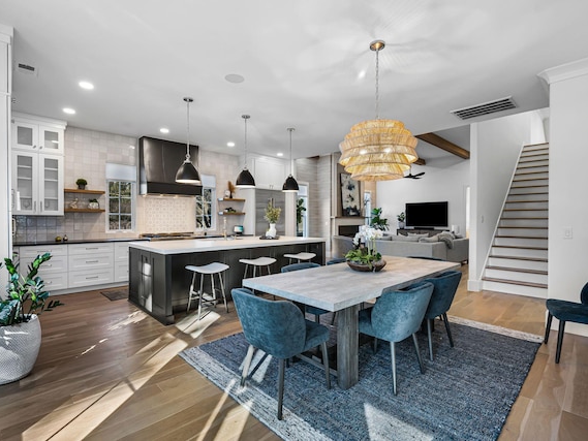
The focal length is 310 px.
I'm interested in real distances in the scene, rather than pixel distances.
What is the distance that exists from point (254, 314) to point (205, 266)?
6.84ft

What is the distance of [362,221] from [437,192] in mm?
2987

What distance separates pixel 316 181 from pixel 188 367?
27.0 feet

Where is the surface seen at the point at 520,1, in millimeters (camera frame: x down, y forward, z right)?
(-1571, 2196, 1623)

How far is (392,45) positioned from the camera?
2764mm

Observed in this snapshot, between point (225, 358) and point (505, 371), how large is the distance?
2.32 m

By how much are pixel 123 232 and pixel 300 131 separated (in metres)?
3.82

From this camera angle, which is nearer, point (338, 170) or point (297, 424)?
point (297, 424)

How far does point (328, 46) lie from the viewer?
2.80m

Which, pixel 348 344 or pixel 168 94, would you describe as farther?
pixel 168 94

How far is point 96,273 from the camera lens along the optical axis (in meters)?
5.18

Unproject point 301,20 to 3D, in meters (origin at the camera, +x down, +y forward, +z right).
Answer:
(-1.57, 2.44, 0.06)

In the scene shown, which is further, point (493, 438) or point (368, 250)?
point (368, 250)

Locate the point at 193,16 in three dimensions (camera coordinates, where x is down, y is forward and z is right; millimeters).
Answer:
(-1582, 2423, -772)

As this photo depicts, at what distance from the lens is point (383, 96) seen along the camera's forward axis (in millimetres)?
3920

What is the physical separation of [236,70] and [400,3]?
174 centimetres

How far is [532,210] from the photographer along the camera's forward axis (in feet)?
20.0

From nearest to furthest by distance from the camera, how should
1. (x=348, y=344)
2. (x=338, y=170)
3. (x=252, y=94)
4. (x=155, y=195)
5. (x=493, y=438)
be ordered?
(x=493, y=438)
(x=348, y=344)
(x=252, y=94)
(x=155, y=195)
(x=338, y=170)

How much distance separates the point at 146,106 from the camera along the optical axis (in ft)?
14.3

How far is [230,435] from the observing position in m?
1.80

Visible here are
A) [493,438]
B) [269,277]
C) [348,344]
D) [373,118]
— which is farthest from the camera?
[373,118]

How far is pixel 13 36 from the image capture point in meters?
2.71

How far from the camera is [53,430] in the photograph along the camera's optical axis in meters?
1.86
